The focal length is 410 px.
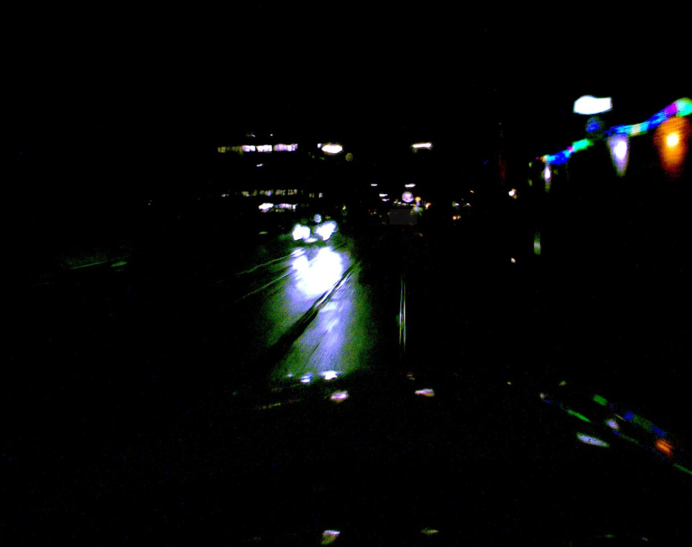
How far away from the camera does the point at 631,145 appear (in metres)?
16.7

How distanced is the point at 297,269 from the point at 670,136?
48.8 ft

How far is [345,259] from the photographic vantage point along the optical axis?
44.3 ft

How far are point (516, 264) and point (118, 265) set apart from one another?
11.7 metres

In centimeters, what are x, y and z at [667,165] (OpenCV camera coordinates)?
(1266, -411, 1441)

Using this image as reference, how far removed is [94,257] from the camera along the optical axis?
1232 centimetres

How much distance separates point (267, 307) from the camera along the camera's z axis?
7156 millimetres

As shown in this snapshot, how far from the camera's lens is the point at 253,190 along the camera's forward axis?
43540 millimetres

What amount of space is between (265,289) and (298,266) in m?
3.76

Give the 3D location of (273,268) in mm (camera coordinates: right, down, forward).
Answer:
(-2065, -175, 12414)

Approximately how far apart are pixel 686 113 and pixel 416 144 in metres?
25.1

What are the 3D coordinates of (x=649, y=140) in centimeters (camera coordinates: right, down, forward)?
(1291, -550, 1550)

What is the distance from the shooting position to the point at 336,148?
3797 cm

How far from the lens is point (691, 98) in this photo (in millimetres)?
12499

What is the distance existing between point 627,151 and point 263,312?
730 inches

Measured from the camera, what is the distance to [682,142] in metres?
13.4

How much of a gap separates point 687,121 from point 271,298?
51.8 feet

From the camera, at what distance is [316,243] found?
21656 millimetres
